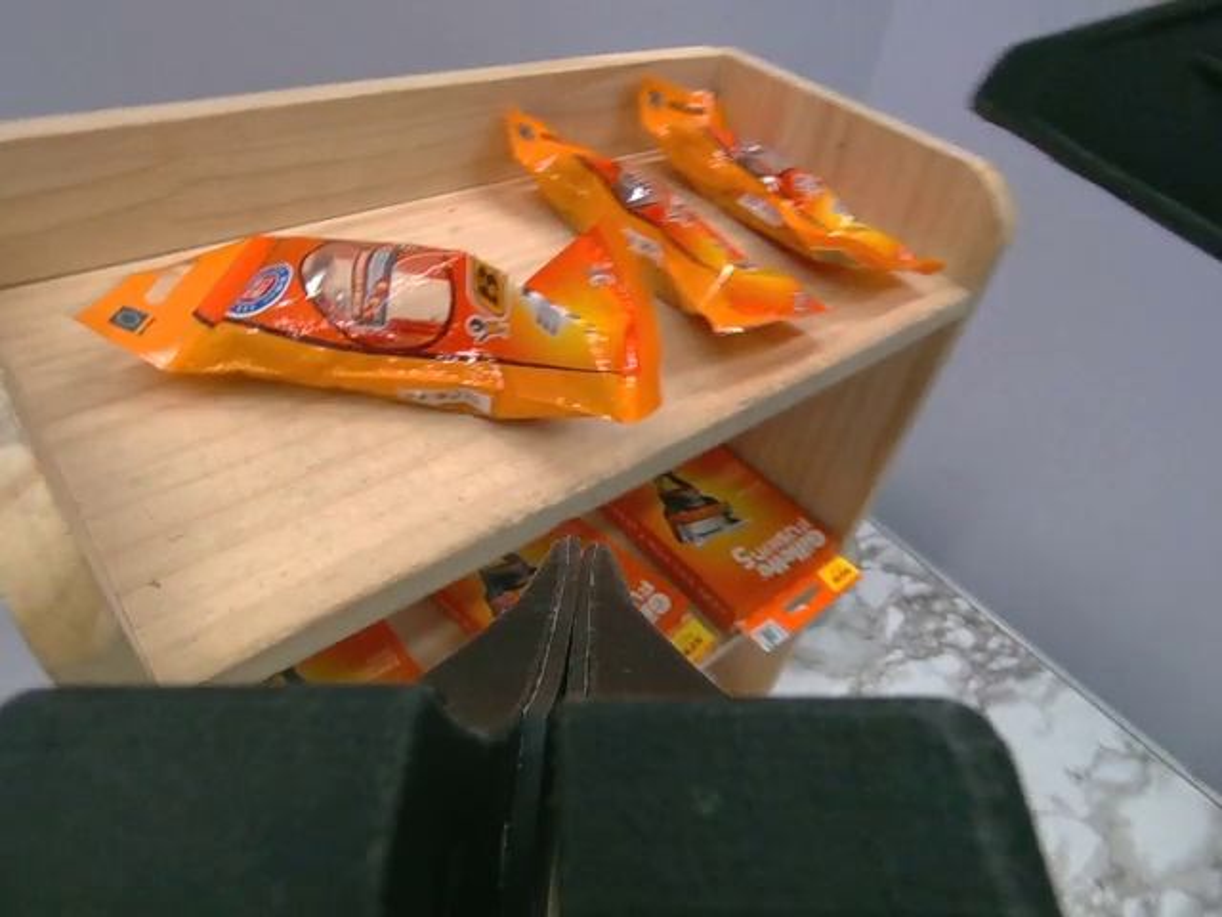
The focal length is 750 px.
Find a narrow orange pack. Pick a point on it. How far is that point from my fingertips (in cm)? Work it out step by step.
Where the fingertips would meet: pixel (584, 562), depth ≈ 14.9 cm
Narrow orange pack: pixel (409, 323), depth ≈ 23.6 cm
Ahead = object depth − fingertip depth = 23.6 − 14.9 = 8.7 cm
Right of the fingertips ≈ -5.9 cm
Down from the fingertips ≈ -6.4 cm
Distance = √(ahead² + right² + down²) = √(8.7² + (-5.9)² + (-6.4)²) = 12.3 cm
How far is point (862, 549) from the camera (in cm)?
82.6
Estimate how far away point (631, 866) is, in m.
0.029
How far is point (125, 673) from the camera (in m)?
0.153
